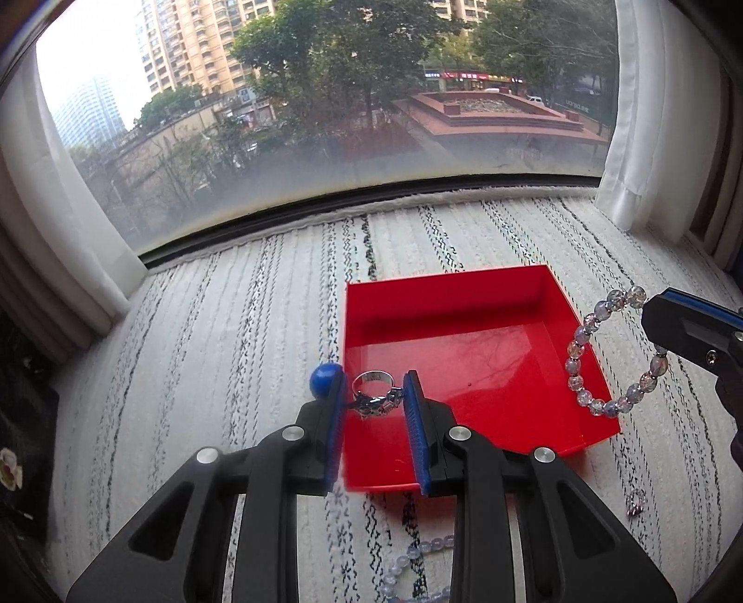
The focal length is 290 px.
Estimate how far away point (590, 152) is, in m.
0.388
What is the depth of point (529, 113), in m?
0.349
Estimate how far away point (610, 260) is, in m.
0.306
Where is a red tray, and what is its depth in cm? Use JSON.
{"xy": [486, 337], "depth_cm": 26.5}
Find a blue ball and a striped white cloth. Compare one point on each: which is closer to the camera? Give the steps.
Blue ball: at (321, 380), depth ≈ 21.1 cm
Striped white cloth: at (220, 342), depth ≈ 31.0 cm
Compare the depths: 21.1 < 31.0
Closer: blue ball
